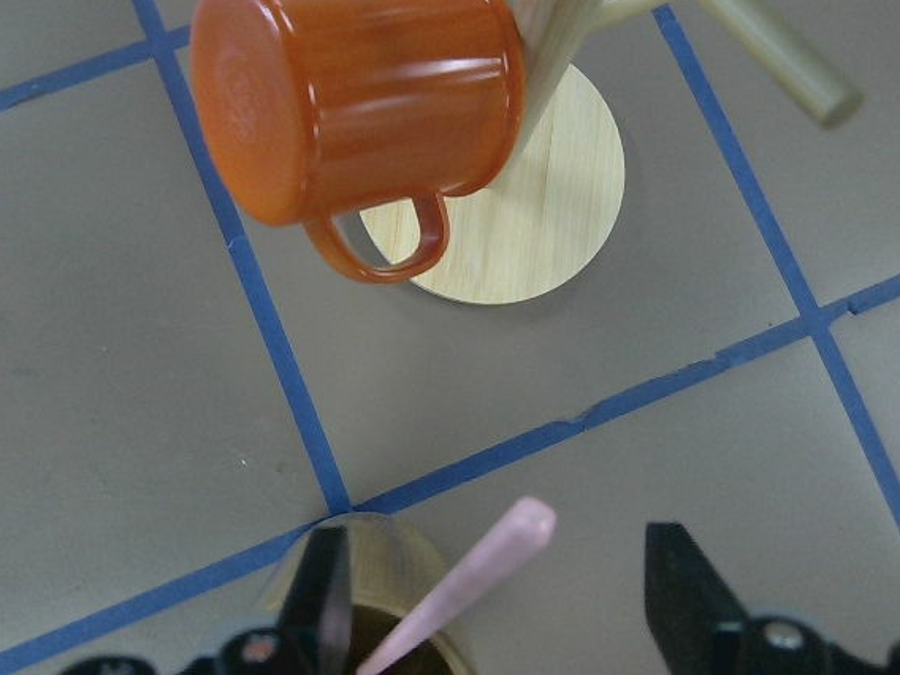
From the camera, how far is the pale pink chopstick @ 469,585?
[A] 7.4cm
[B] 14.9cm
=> [B]
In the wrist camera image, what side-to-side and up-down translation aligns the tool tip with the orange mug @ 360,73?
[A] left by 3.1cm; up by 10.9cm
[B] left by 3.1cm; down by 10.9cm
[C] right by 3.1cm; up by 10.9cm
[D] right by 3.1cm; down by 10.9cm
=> [A]
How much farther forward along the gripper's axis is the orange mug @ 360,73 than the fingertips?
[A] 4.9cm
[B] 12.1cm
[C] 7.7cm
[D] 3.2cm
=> [D]
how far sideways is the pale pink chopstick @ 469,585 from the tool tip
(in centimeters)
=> Left by 0.6cm
